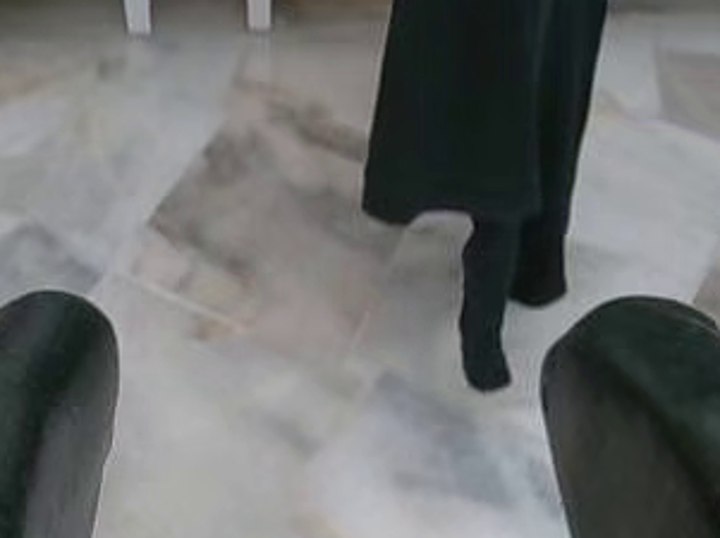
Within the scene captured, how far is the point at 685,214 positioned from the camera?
48.70 inches

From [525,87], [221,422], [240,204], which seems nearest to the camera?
[525,87]

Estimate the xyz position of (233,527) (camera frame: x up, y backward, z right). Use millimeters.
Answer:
(-238, -867, -117)

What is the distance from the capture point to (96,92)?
4.483 ft

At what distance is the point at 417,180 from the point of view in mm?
826

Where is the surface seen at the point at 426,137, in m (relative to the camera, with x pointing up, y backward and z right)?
(0.108, -0.808, 0.053)

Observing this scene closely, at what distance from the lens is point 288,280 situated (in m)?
1.108

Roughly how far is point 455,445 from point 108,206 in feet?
1.751

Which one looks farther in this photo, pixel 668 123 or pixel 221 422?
pixel 668 123

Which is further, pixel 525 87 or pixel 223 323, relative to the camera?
pixel 223 323

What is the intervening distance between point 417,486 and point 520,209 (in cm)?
28.9

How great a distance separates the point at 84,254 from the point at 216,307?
0.602 ft

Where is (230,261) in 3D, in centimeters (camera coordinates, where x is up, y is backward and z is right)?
(0.8, -112.6, -15.3)

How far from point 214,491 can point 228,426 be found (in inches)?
3.08

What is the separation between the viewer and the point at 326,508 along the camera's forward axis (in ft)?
2.921

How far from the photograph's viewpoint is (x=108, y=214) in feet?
3.856

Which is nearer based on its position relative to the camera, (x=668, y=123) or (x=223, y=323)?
(x=223, y=323)

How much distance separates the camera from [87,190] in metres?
1.208

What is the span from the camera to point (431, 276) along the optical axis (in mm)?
1128

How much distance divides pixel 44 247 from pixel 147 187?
16.2cm

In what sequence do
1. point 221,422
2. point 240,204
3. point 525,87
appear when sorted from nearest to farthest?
point 525,87
point 221,422
point 240,204

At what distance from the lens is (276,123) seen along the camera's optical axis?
1.334m
